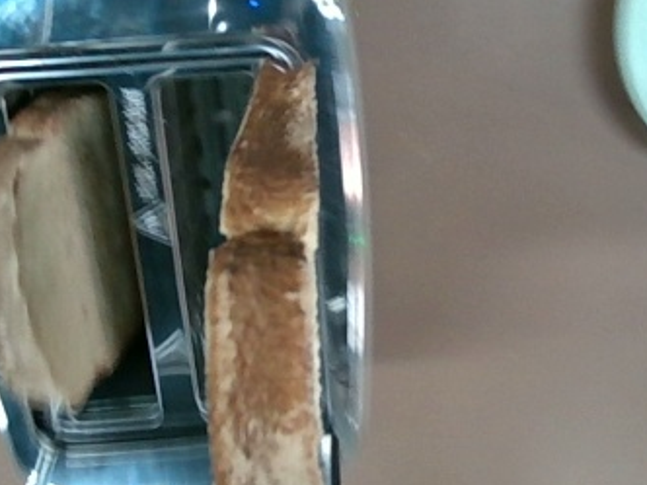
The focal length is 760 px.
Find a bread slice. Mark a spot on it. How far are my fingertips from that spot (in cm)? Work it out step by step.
Where the fingertips would meet: pixel (290, 478), depth ≈ 16.4 cm
Bread slice: pixel (267, 361), depth ≈ 12.1 cm
Forward = object depth - fingertip depth = 12.1 - 16.4 = -4.3 cm
Right of the fingertips ≈ -0.1 cm
Down from the fingertips ≈ -3.5 cm
Distance = √(forward² + right² + down²) = √((-4.3)² + (-0.1)² + (-3.5)²) = 5.5 cm
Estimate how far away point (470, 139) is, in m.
0.467
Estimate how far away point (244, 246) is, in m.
0.132
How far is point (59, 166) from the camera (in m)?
0.259
